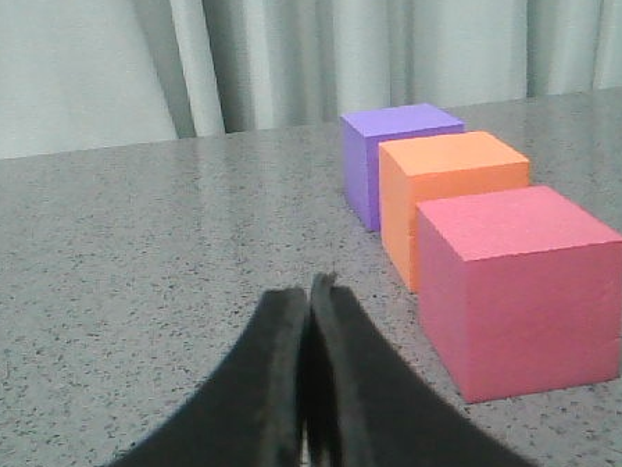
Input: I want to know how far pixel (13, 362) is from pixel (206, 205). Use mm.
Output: 186 millimeters
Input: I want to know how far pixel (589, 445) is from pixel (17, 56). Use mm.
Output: 541 millimeters
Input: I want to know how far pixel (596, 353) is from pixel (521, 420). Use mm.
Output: 39 millimeters
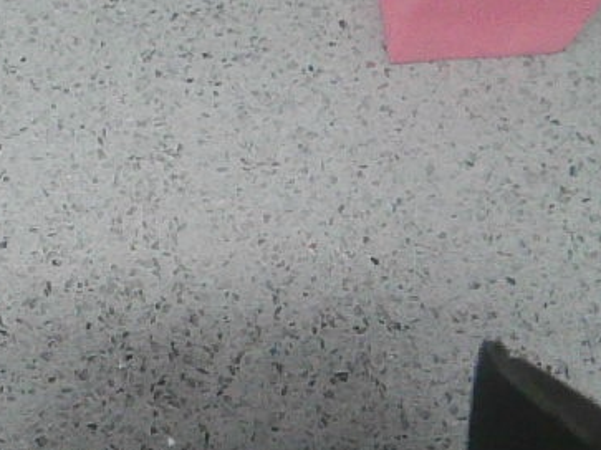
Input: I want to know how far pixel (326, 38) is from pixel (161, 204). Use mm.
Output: 81 millimeters
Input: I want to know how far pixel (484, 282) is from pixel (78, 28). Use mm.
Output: 154 millimeters
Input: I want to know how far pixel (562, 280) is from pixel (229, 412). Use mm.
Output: 109 millimeters
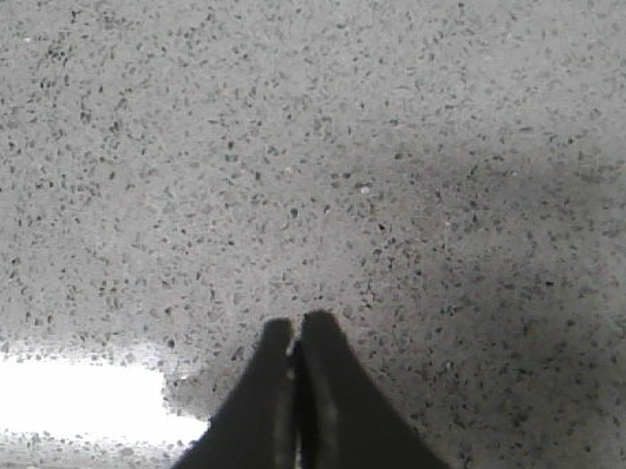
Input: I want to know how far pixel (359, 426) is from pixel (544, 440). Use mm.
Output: 176 millimeters
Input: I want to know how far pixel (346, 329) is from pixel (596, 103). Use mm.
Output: 122 millimeters
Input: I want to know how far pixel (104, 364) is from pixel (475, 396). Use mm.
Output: 125 millimeters
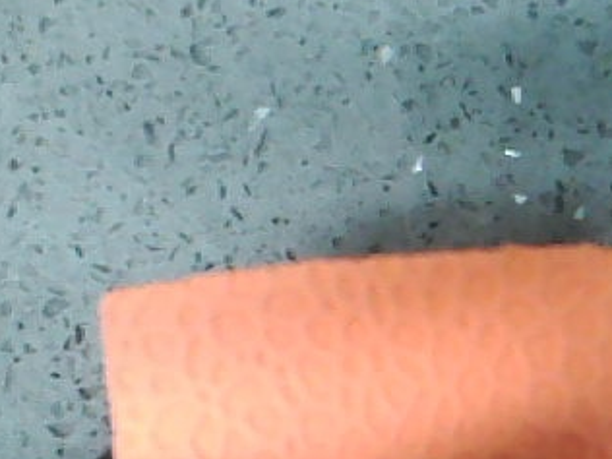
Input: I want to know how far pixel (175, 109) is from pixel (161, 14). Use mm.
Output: 17 millimeters
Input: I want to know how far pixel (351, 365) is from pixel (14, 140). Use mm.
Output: 98 millimeters
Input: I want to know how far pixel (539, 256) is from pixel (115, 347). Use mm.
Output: 41 millimeters
